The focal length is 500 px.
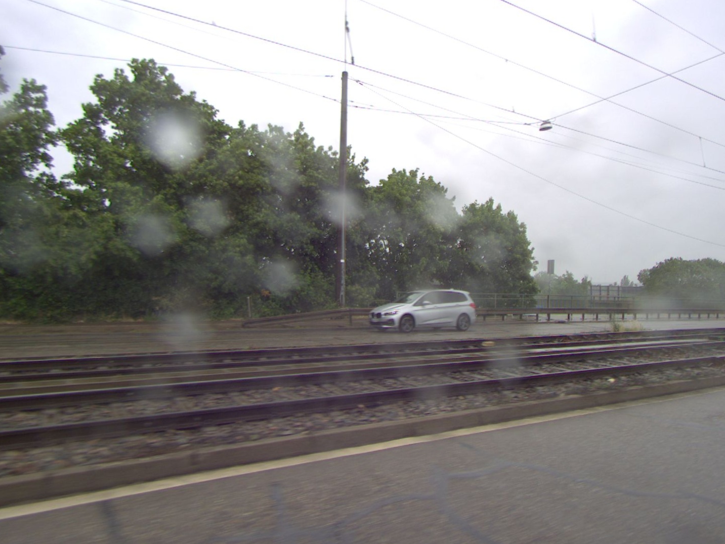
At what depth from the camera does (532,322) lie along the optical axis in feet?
85.3

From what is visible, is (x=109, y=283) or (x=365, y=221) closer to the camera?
(x=109, y=283)

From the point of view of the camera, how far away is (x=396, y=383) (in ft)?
25.0

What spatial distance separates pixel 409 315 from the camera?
60.9 ft

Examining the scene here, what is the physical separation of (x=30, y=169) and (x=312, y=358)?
1946 cm

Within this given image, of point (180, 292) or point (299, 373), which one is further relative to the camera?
point (180, 292)

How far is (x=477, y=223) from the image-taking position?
32107 mm

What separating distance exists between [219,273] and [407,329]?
341 inches

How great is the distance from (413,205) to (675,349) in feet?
61.4

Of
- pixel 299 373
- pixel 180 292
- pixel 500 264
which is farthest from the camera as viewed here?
pixel 500 264

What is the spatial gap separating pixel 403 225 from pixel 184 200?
12750 mm

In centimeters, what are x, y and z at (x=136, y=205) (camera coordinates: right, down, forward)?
(-943, -267, 2075)

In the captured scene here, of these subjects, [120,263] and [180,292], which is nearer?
[120,263]

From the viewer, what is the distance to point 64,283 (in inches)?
727

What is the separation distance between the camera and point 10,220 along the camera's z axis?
18.6 m

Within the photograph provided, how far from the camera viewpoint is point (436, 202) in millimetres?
34241

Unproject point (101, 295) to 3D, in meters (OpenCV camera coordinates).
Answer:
(-10.30, 0.90, 19.58)

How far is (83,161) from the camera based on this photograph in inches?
1017

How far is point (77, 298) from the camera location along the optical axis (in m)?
18.9

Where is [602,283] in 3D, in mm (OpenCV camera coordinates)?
(33716, 1555, 70150)

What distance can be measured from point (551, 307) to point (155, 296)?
20288mm

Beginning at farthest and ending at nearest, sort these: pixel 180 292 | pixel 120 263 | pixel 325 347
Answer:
pixel 180 292, pixel 120 263, pixel 325 347

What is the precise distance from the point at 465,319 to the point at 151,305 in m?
13.0
